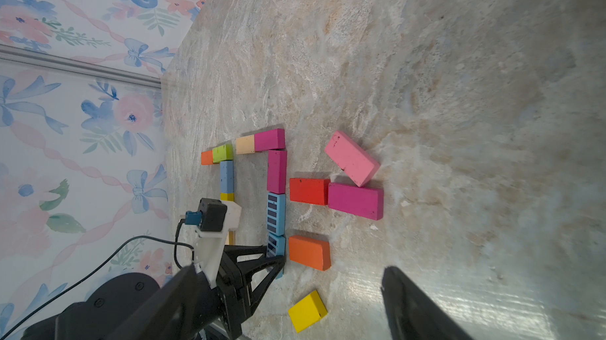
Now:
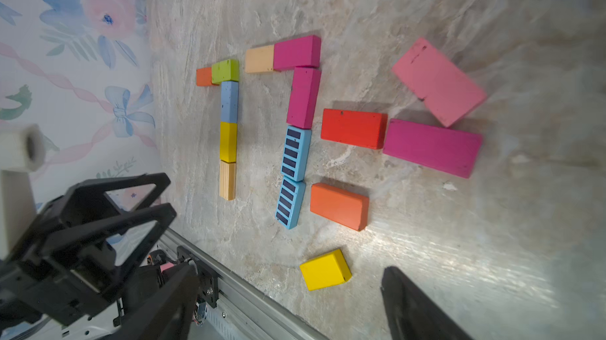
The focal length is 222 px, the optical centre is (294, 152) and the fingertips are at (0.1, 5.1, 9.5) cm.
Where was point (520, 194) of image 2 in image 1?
[410, 227]
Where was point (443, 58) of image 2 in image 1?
[350, 143]
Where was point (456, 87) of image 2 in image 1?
[359, 160]
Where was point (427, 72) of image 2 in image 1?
[343, 151]
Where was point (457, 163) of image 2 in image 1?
[369, 210]
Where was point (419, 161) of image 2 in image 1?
[350, 211]
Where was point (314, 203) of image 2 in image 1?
[292, 252]
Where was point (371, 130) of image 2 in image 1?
[319, 191]
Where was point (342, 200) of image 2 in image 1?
[311, 247]
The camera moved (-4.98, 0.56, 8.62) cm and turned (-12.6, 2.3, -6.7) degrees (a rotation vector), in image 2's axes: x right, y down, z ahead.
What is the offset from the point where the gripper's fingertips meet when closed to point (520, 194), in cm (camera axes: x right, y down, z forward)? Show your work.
Same point in image 1: (410, 227)
Lens distortion: small
With the camera's turn undone = (410, 227) rotated by (12.6, -2.3, 6.7) degrees = (387, 186)
Parallax in x = 387 - 520 = -133 px
Pixels from centre = 387 - 294 = 93 px
Depth = (focal length * move right - pixels from centre * move ahead) / parallax = (222 * (-4.98) - 93 * 8.62) / (-133) = (-1105.56 - 801.66) / (-133) = -1907.22 / (-133) = 14.3 cm
Right of the camera ≈ 14.7 cm
Down from the camera ≈ 2.5 cm
Offset = (right, down, depth) - fingertips = (14.7, 2.5, 14.3) - (0.1, 5.1, 9.5) = (14.6, -2.6, 4.8) cm
If I closed now, would that point be between the fingertips? no
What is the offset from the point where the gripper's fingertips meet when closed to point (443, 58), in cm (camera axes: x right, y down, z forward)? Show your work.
Same point in image 1: (350, 143)
Lens distortion: small
With the camera's turn undone = (350, 143) rotated by (12.6, -2.3, 6.7) degrees = (346, 100)
Parallax in x = 346 - 443 = -97 px
Pixels from centre = 346 - 294 = 52 px
Depth = (focal length * move right - pixels from centre * move ahead) / parallax = (222 * (-4.98) - 52 * 8.62) / (-97) = (-1105.56 - 448.24) / (-97) = -1553.8 / (-97) = 16.0 cm
Right of the camera ≈ 10.8 cm
Down from the camera ≈ -6.4 cm
Offset = (right, down, depth) - fingertips = (10.8, -6.4, 16.0) - (0.1, 5.1, 9.5) = (10.7, -11.5, 6.5) cm
If I closed now, would that point be between the fingertips? no
